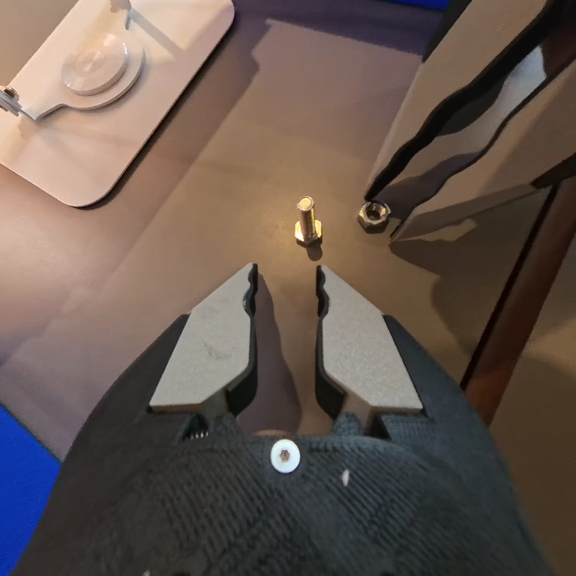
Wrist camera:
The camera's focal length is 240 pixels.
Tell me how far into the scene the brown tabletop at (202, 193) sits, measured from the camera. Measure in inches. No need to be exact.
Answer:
7in
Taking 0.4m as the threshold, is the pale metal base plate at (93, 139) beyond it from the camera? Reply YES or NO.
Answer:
NO
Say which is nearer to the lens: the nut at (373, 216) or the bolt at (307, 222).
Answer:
The bolt
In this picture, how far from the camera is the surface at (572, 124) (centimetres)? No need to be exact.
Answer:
8cm
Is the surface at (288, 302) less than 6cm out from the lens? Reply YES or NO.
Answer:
NO
